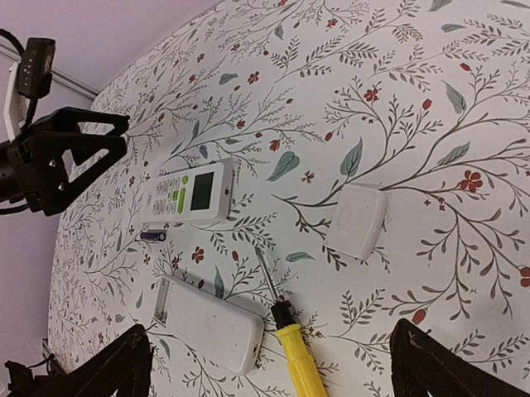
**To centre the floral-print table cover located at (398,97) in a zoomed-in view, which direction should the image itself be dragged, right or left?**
Left

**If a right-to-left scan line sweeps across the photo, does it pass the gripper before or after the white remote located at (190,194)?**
Before

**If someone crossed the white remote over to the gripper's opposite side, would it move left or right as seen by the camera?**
Right

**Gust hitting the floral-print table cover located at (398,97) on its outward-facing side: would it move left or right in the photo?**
Left

